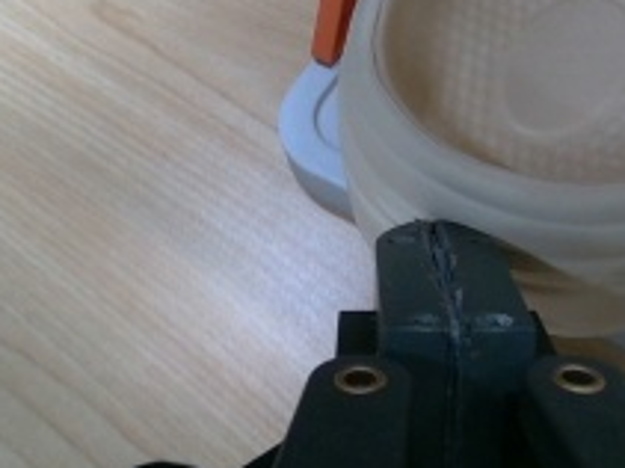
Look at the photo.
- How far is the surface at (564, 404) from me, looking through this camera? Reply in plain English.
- 6.5 centimeters or so.
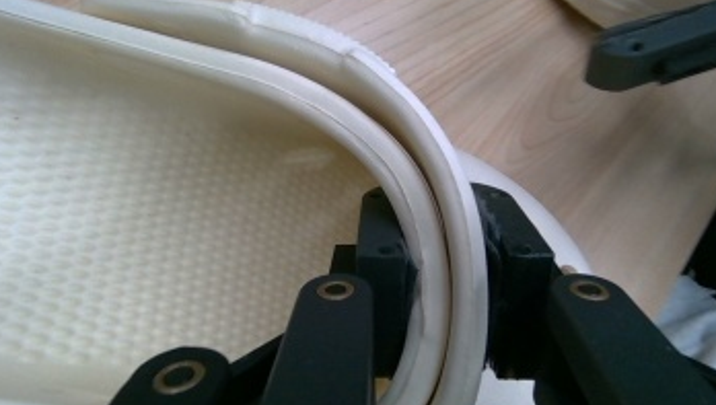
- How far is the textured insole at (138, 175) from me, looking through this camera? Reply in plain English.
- 13.0 centimeters or so.
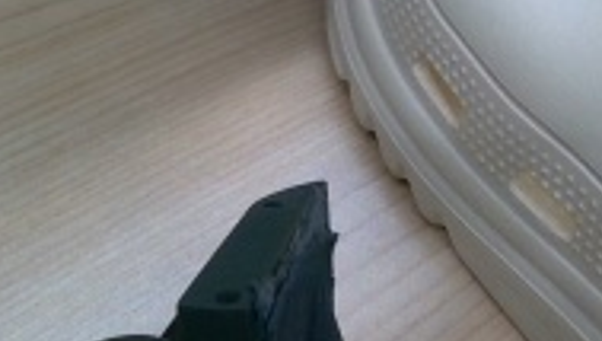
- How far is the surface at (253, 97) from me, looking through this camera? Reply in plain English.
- 19.5 centimeters or so.
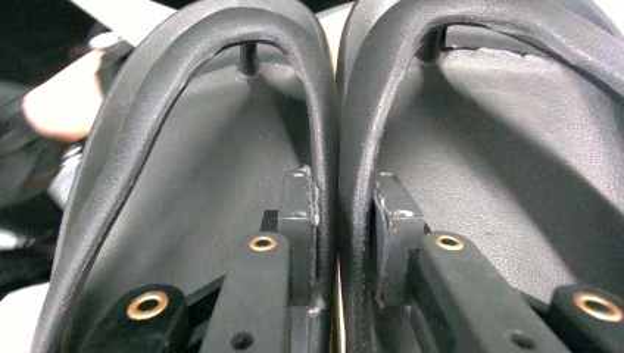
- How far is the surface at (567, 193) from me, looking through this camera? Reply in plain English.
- 14.2 centimeters or so.
